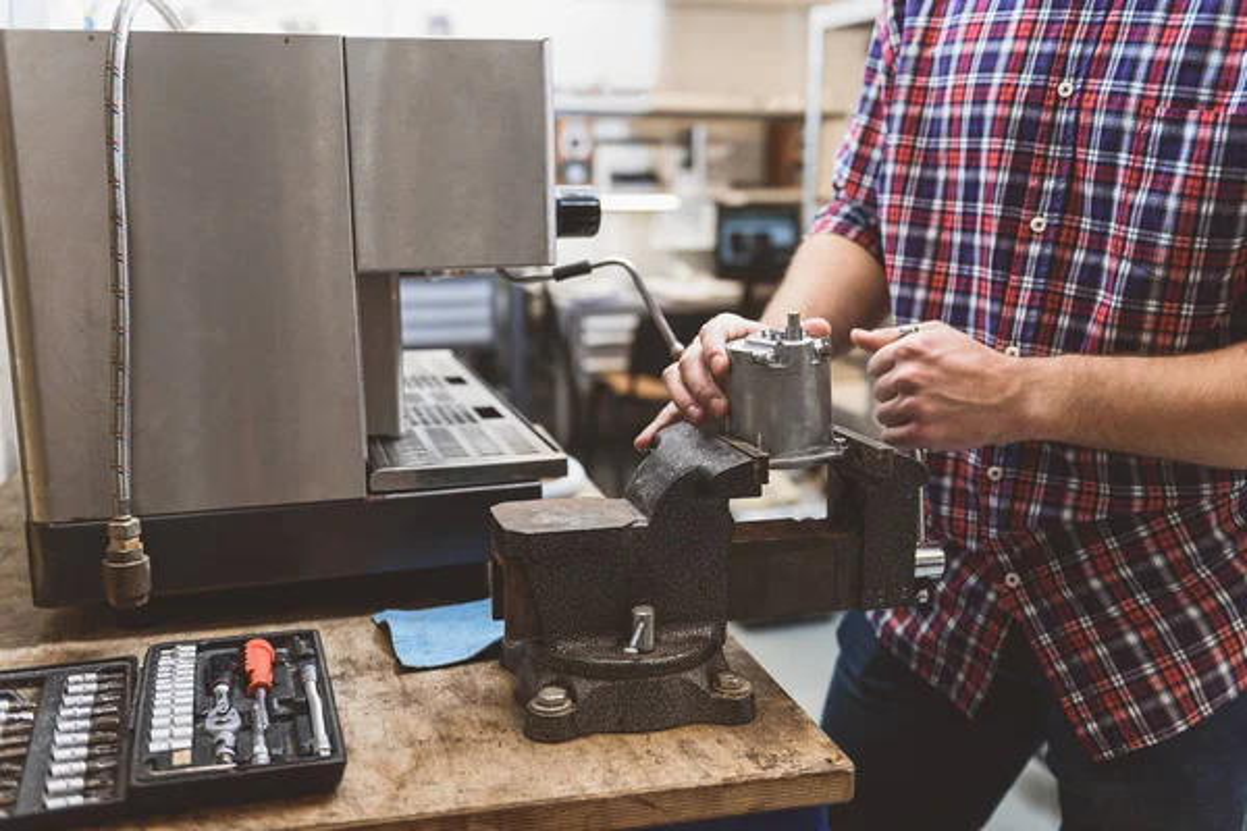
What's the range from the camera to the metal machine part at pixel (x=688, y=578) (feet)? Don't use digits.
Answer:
Four feet
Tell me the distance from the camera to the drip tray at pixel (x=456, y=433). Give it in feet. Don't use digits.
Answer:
Five feet
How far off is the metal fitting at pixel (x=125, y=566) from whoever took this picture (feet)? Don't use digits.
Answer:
Four feet
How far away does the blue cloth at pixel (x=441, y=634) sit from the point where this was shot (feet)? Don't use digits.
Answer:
Four feet
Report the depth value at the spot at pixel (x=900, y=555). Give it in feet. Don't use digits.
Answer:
Four feet
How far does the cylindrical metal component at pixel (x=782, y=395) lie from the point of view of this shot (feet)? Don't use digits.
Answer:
Four feet
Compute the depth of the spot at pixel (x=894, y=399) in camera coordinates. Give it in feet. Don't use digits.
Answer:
Four feet
